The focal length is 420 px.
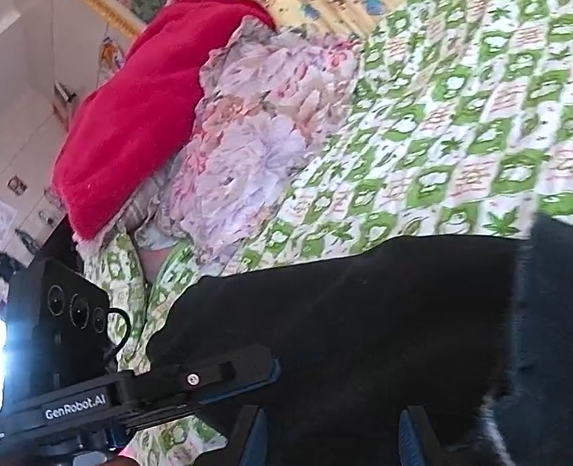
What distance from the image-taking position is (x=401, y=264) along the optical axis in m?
0.227

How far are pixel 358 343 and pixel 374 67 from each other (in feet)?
1.535

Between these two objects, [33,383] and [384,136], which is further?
[384,136]

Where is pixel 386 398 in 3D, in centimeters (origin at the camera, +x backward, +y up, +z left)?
(-18.1, -7.7, -4.7)

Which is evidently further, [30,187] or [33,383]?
[30,187]

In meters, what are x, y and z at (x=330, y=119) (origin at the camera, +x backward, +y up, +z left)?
(-0.589, 0.166, -0.061)

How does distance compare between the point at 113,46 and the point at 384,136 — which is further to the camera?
the point at 113,46

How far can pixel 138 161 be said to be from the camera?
63.0cm

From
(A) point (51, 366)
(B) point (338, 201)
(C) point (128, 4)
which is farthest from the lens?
(C) point (128, 4)

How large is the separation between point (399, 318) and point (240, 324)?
0.157m

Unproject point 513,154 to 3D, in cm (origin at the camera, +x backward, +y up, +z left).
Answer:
(-25.7, 6.1, -15.5)

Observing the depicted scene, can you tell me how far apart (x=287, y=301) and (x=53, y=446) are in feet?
0.627

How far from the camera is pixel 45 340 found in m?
0.194

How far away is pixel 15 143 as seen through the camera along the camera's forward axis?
2.554 m

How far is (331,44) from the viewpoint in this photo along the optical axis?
630 mm

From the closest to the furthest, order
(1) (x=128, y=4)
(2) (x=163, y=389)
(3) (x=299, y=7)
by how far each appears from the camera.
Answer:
(2) (x=163, y=389) < (3) (x=299, y=7) < (1) (x=128, y=4)

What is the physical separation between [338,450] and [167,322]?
286 millimetres

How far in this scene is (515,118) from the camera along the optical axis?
0.922 feet

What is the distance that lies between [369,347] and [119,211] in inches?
21.47

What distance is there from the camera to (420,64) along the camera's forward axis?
48.0 cm

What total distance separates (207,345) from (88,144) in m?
0.479

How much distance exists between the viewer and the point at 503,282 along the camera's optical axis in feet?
0.556

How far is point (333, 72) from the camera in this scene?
0.595m
